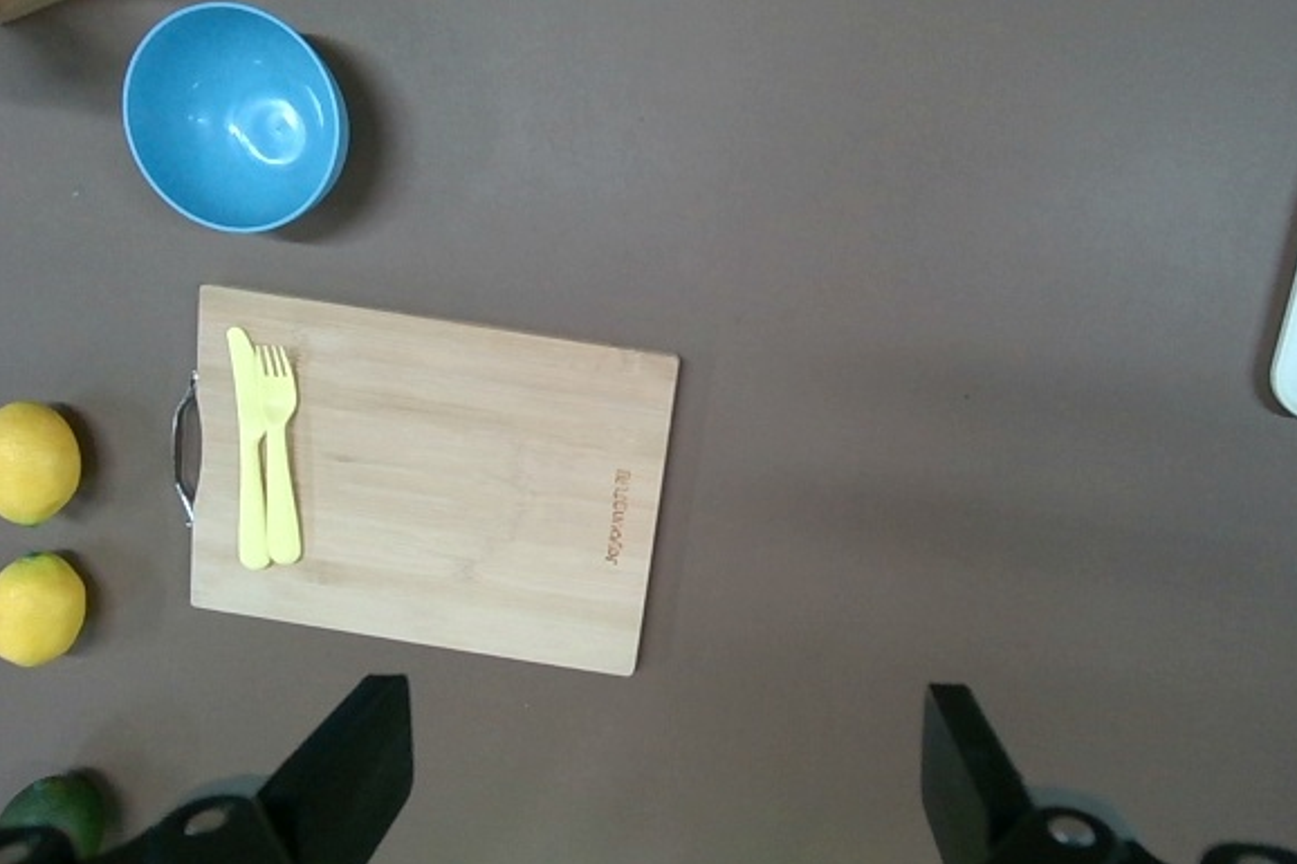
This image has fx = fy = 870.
The cutting board at [436, 474] has a depth from the camera of 61 cm.
The real width of the cutting board at [436, 474] is roughly 33 cm.
